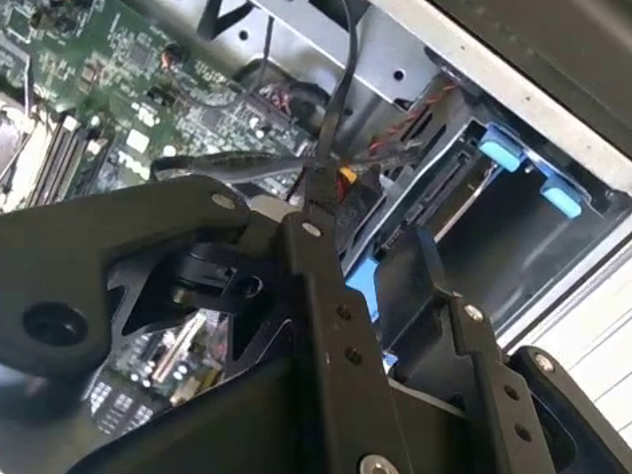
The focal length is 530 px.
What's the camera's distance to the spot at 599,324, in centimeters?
40

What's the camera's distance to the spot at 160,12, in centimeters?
34

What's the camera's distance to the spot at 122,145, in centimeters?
37

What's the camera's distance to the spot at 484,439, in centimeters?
8

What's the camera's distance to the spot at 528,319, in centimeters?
21

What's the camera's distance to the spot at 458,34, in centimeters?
17

